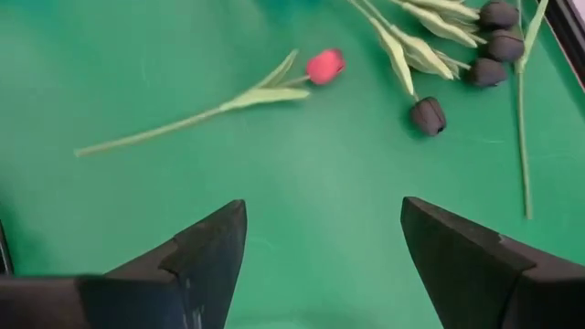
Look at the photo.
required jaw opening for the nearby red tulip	3.1 cm.
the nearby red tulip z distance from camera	34.2 cm.
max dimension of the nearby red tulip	4.5 cm.
